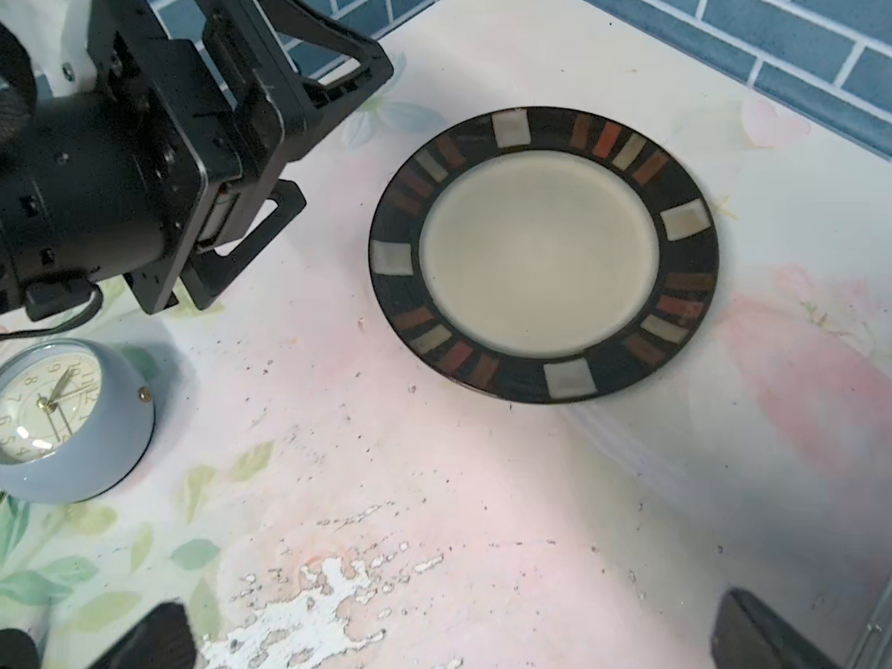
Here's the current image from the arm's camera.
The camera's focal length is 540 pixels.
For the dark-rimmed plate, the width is 22.2 cm.
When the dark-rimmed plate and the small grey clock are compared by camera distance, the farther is the dark-rimmed plate.
